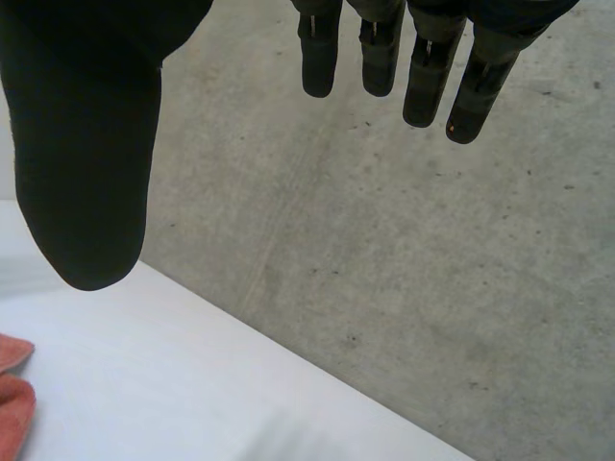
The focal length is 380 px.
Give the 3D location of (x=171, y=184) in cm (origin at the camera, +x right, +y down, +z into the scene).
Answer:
(-27.1, -8.7, 77.4)

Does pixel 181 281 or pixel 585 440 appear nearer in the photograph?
pixel 585 440

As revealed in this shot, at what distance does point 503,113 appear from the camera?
589mm

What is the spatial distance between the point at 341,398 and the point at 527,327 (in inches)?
12.18

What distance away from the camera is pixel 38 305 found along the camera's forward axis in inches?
20.15

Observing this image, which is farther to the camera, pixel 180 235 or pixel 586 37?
pixel 180 235

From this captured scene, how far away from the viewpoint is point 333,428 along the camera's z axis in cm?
51.8

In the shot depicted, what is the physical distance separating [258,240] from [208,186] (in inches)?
5.97

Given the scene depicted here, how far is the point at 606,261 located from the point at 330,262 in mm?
416

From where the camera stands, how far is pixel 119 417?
1.265 feet

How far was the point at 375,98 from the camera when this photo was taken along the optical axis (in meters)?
0.650

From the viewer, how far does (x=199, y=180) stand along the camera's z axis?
2.473 feet

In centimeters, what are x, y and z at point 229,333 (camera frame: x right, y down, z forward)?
(-13.0, 18.5, 65.6)

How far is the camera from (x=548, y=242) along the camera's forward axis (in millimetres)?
570

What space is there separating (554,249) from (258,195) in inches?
19.52

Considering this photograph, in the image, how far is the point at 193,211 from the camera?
2.486 ft

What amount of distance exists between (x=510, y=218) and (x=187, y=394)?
52.7 cm

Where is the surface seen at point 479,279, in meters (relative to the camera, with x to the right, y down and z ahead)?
(0.279, 0.084, 0.599)

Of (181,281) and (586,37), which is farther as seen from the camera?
(181,281)

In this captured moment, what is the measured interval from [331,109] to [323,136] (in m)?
0.049

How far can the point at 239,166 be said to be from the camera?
0.727 metres
